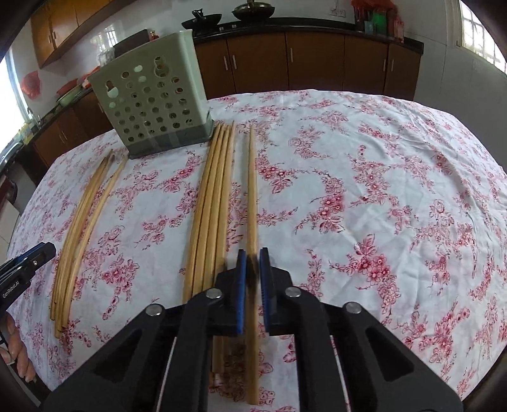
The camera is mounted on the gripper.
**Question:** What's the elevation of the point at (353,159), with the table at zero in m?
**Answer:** ~0.000 m

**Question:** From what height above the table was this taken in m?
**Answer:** ~0.124 m

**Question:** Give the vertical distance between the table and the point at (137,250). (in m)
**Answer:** ~0.000 m

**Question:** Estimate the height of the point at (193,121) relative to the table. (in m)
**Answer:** ~0.028 m

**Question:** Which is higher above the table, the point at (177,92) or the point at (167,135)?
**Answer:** the point at (177,92)

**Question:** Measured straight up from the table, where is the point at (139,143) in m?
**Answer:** ~0.019 m

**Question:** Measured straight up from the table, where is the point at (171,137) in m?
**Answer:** ~0.015 m

